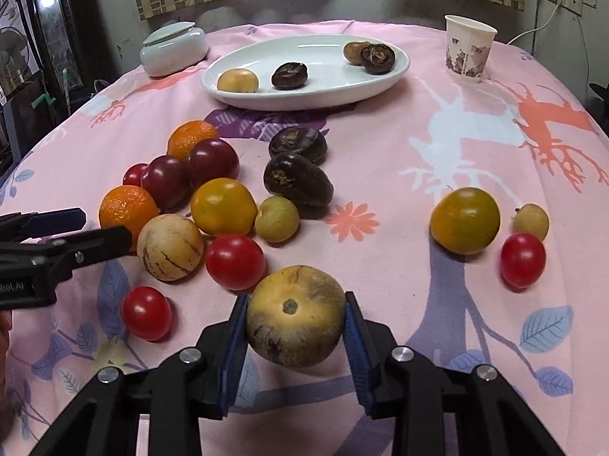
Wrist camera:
1. Suppose we store range-from-camera for the yellow-orange tomato located at (224, 206) and the brownish-yellow fruit located at (297, 307). Which gets the maximum of the two ranges, the yellow-orange tomato located at (224, 206) or the brownish-yellow fruit located at (297, 307)?
A: the yellow-orange tomato
B: the brownish-yellow fruit
A
2. Dragging both straight at the camera, does the brownish-yellow fruit located at (297, 307) reach it before the striped pale fruit located at (169, 244)?
A: yes
B: no
A
